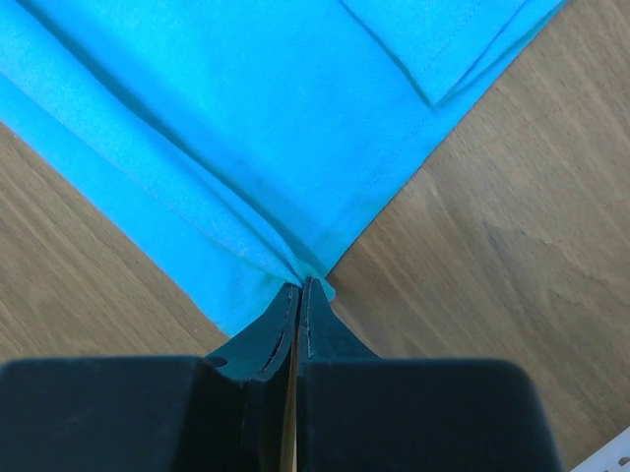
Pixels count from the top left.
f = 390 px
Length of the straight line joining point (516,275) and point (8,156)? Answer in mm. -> Close to 242 mm.
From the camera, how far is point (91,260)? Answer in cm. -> Somewhere near 19.2 cm.
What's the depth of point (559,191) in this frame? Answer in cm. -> Depth: 15.8 cm.
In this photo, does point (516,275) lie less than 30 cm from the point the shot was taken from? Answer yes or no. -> yes
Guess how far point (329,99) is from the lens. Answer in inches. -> About 6.3 in.
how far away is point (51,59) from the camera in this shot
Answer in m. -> Around 0.164 m.
